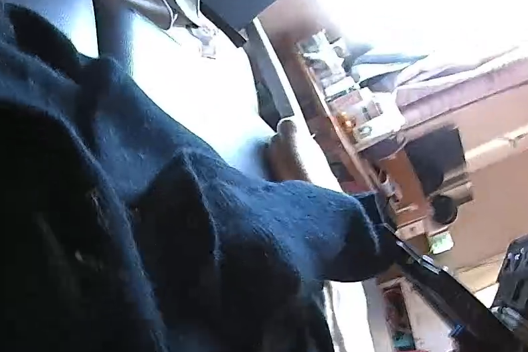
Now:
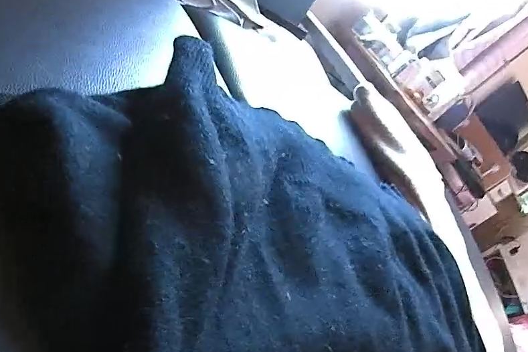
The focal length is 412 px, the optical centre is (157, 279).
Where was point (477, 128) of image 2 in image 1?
[403, 164]
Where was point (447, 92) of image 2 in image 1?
[381, 126]
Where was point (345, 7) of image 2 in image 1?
[297, 20]
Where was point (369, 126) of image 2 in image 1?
[283, 165]
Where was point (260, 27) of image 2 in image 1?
[195, 26]
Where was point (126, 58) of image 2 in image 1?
out of view
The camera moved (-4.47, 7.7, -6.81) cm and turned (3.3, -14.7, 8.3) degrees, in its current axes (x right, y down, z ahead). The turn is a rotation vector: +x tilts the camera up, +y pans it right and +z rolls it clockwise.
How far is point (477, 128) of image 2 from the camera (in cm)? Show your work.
Match in image 1: (403, 164)
Lens distortion: too large to triangulate
Estimated depth ≈ 173.6 cm
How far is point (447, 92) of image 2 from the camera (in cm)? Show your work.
Match in image 1: (381, 126)
Lens distortion: too large to triangulate
Estimated depth ≈ 130.3 cm
